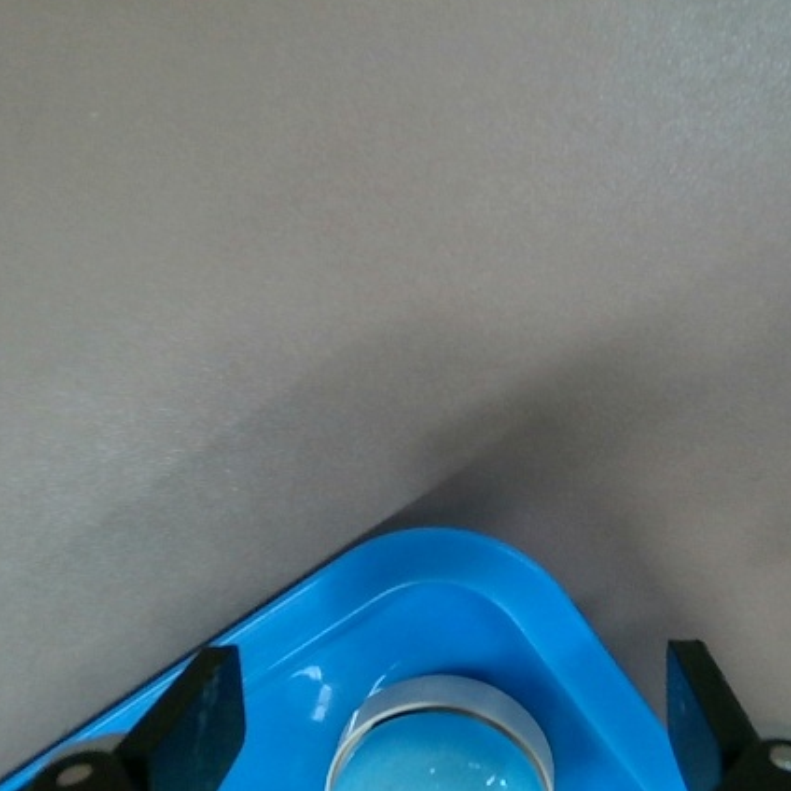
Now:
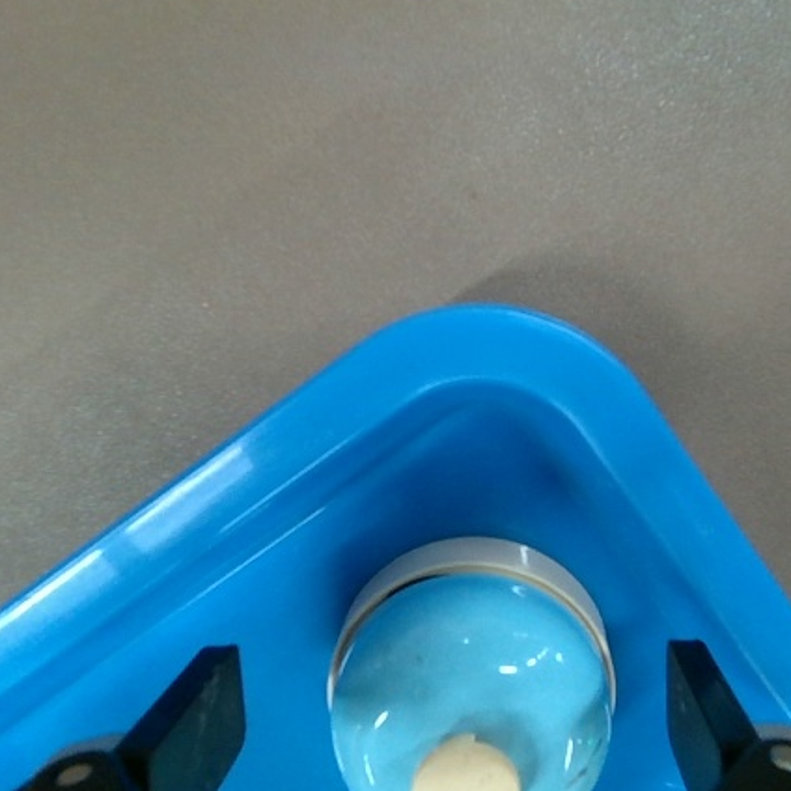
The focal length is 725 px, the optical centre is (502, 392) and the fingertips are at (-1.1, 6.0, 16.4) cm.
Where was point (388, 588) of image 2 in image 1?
[379, 716]
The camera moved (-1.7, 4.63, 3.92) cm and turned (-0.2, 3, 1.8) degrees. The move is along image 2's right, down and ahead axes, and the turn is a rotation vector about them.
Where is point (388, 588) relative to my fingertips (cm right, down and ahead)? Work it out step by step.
In image 1: (379, 716)
Lens distortion: small
With the camera's turn undone = (379, 716) rotated by (0.2, -3, -1.8) degrees = (350, 721)
Parallax in y = 721 - 588 = 133 px
Pixels from centre = 721 - 392 = 329 px
Depth = (focal length × move down - pixels from centre × move ahead) / parallax = (725 × 4.63 - 329 × 3.92) / 133 = (3356.75 - 1289.68) / 133 = 2067.07 / 133 = 15.5 cm
Right of the camera = (x - centre x) × depth / focal length = (388 - 502) × 15.5 / 725 = -2.4 cm
Down from the camera = (y - centre y) × depth / focal length = (588 - 392) × 15.5 / 725 = 4.2 cm
Offset = (right, down, depth) - fingertips = (-2.4, 4.2, 15.5) - (-1.1, 6.0, 16.4) = (-1.3, -1.8, -0.9) cm
Would the fingertips close on that exact spot? no
